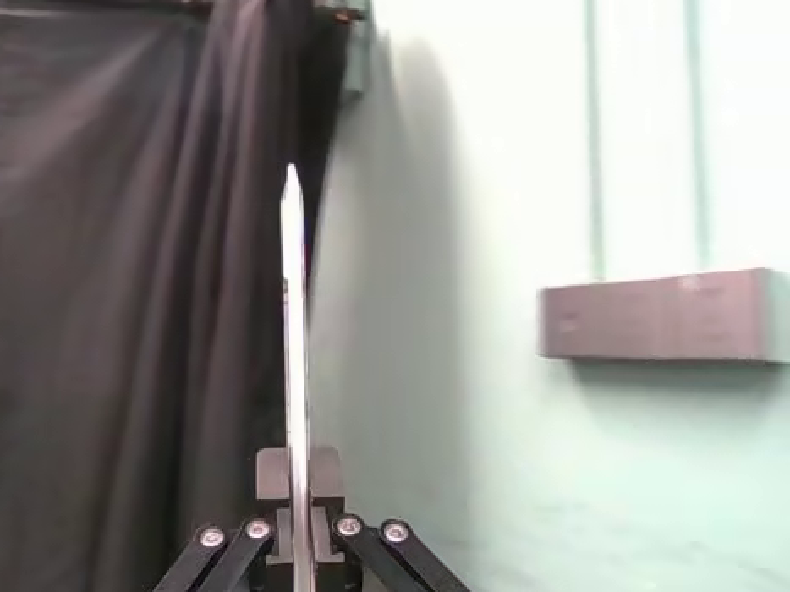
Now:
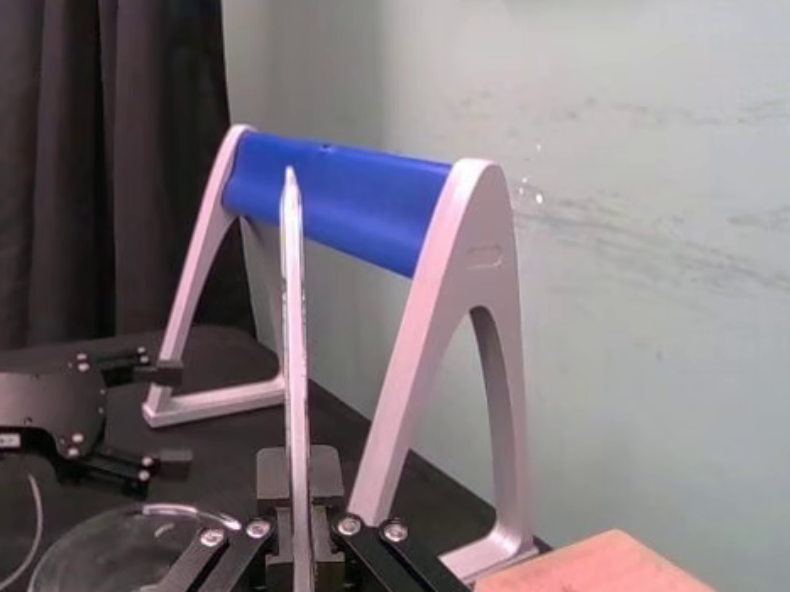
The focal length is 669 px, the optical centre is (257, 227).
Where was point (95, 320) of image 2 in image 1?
out of view
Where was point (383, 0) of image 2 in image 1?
[462, 380]
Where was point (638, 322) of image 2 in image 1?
out of view
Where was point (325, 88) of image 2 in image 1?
[404, 454]
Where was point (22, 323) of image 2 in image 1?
out of view
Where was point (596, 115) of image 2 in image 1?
[707, 565]
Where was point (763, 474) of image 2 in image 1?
out of view
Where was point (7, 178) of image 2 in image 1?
[76, 522]
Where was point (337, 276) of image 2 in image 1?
out of view
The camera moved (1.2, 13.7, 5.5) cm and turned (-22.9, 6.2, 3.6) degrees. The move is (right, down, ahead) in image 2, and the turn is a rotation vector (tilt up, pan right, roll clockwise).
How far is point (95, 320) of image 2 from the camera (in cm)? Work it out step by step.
Same point in image 1: out of view, so can't triangulate
Depth by eye ≈ 112.8 cm
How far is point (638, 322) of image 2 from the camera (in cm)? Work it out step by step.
Same point in image 1: out of view, so can't triangulate
Depth by eye ≈ 67.4 cm
